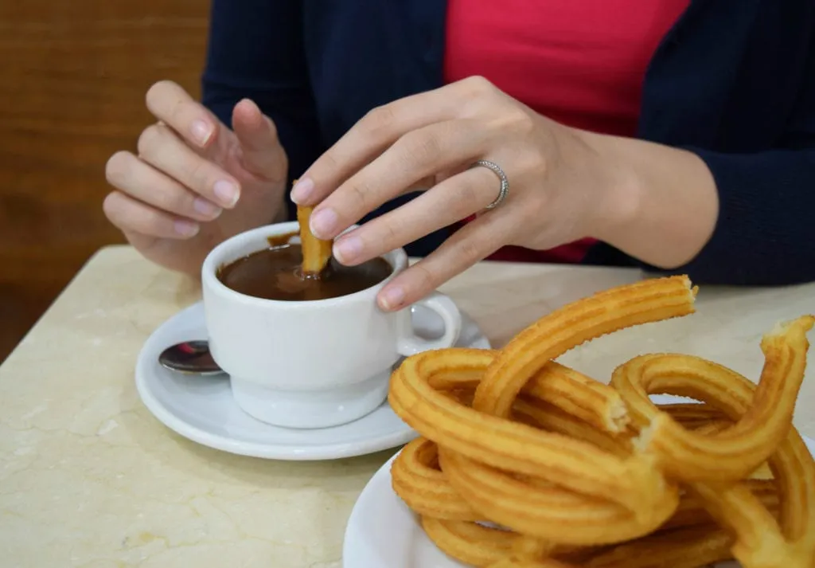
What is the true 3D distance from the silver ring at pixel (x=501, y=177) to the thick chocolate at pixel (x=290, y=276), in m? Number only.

0.105

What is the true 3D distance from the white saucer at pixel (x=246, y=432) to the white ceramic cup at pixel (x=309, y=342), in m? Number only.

0.052

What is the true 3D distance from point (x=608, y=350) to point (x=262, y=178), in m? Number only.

0.234

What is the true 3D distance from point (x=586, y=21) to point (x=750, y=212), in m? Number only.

0.154

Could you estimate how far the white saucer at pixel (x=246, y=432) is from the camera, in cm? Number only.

49.4

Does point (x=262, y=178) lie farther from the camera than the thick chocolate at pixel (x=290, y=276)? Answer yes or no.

yes

